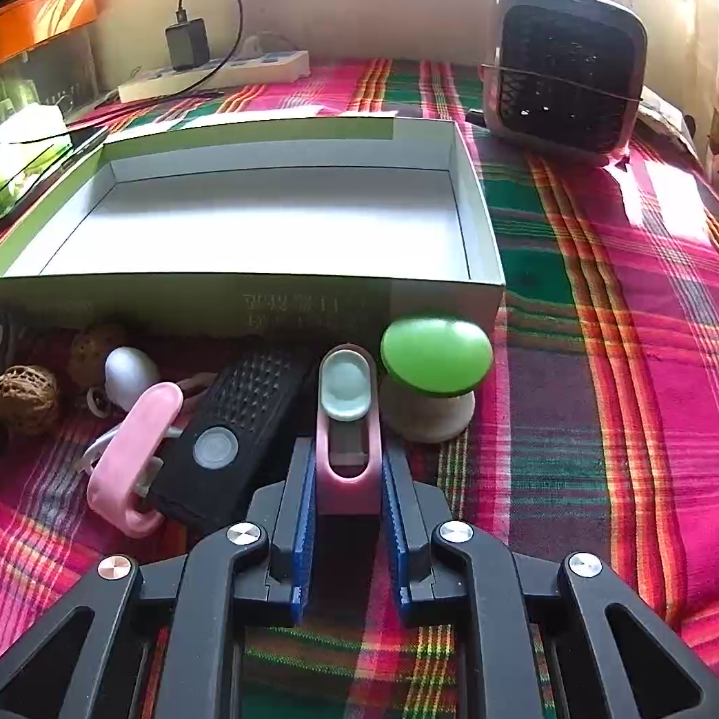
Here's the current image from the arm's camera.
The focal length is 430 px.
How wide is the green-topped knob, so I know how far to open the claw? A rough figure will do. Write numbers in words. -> Thirty-three millimetres.
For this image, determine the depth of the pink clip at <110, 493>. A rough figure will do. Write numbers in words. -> One hundred three millimetres.
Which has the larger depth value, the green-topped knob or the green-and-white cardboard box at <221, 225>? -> The green-and-white cardboard box.
